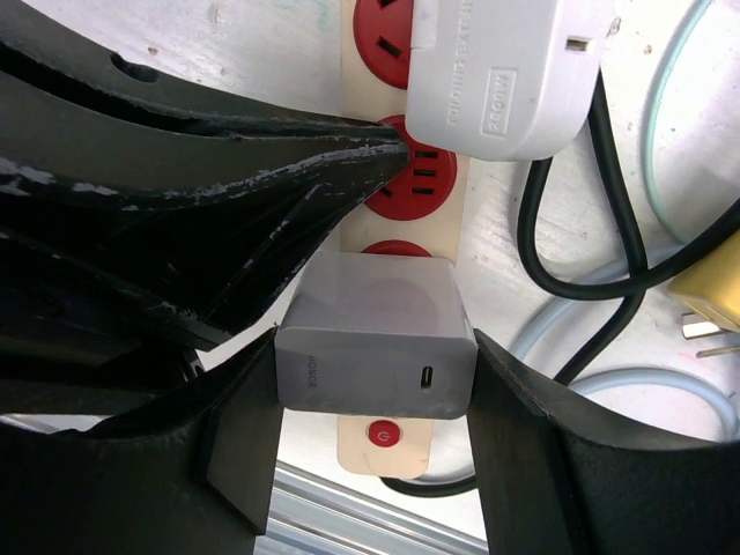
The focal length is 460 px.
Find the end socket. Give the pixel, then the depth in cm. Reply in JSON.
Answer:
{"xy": [399, 245], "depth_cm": 16.8}

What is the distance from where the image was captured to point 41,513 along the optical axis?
46mm

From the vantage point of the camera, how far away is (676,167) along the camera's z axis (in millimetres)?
176

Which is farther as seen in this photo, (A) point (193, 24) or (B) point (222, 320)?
(A) point (193, 24)

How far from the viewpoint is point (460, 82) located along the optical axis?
111mm

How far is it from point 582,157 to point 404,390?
0.120 meters

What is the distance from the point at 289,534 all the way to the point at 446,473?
0.120 metres

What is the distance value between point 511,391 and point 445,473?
194 millimetres

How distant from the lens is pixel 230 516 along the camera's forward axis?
0.302ft

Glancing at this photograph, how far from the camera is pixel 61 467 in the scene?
46 millimetres

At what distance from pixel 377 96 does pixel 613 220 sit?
11.1 centimetres

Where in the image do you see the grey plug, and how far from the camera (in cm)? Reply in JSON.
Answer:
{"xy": [376, 353], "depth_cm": 12.0}

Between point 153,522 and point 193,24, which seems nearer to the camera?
point 153,522

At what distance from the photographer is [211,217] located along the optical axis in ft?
0.324

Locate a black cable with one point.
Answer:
[593,291]

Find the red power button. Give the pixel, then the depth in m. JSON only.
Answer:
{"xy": [382, 434], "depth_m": 0.201}

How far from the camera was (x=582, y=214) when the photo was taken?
18.8 cm

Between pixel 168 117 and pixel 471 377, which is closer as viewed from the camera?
pixel 168 117

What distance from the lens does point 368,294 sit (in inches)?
5.45

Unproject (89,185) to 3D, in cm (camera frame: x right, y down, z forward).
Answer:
(-4.1, -1.4, 6.4)

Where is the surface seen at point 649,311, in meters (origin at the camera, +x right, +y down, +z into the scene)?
(0.123, 0.012, 0.206)
